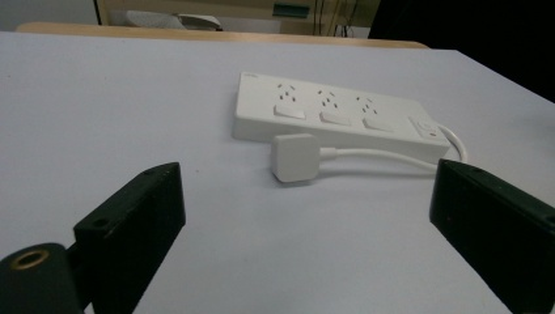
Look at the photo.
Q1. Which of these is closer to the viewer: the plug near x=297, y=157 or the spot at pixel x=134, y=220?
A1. The spot at pixel x=134, y=220

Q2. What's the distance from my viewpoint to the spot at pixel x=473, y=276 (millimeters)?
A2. About 193 millimeters

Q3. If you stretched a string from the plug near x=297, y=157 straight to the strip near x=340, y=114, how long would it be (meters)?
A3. About 0.087 meters

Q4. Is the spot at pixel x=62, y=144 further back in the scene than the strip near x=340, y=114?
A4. Nope

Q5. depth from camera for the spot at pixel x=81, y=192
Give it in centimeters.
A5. About 18.3 centimeters

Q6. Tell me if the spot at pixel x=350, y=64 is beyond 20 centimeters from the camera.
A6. Yep

